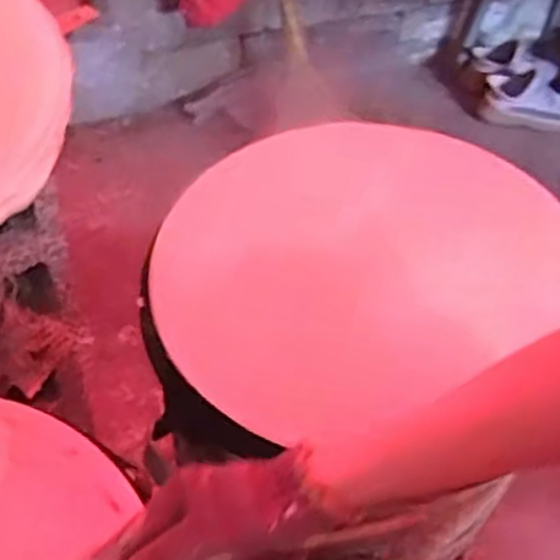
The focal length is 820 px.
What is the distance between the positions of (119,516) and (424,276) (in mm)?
347

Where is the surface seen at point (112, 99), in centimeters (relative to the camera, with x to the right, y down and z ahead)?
(-40.8, -42.4, 199.2)

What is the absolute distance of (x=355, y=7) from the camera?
206.2cm

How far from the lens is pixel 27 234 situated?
38.88 inches

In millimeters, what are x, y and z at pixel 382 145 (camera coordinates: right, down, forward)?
(89, -118, 783)

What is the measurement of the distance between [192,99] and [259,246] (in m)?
1.40

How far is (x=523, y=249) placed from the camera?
2.449 feet

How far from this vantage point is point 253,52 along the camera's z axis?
2.02 meters

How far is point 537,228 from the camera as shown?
2.480 ft

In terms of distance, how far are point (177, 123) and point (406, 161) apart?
133.8 centimetres

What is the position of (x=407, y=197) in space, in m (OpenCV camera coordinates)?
(0.108, -0.068, 0.754)

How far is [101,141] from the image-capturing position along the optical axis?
6.216 feet

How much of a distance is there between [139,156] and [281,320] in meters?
1.25

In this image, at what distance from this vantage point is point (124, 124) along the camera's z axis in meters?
1.97

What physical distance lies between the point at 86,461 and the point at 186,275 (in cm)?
21.9

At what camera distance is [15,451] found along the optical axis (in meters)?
0.57

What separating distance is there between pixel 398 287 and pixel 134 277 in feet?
3.66

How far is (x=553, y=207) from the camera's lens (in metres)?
0.77
